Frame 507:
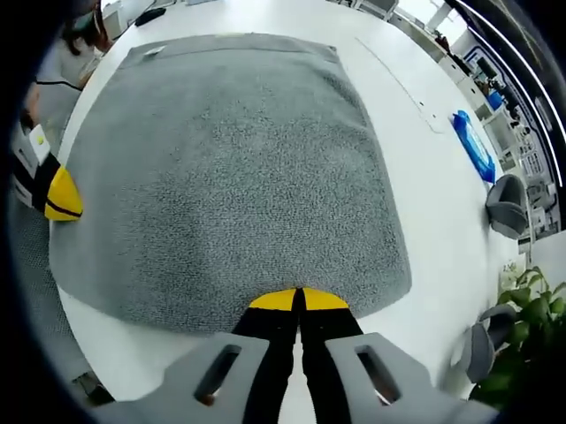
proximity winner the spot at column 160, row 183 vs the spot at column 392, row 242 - The spot at column 160, row 183
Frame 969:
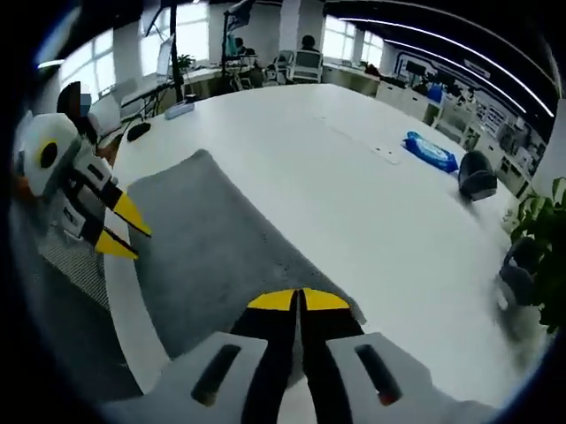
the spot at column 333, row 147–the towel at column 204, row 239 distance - 30.9 centimetres
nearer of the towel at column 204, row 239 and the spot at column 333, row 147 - The towel at column 204, row 239
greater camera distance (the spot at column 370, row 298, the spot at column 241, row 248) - The spot at column 241, row 248
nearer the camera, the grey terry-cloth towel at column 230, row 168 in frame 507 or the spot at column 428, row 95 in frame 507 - The grey terry-cloth towel at column 230, row 168 in frame 507
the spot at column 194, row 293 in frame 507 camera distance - 10.1 centimetres
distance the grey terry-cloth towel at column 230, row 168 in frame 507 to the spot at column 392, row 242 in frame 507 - 14.3 centimetres
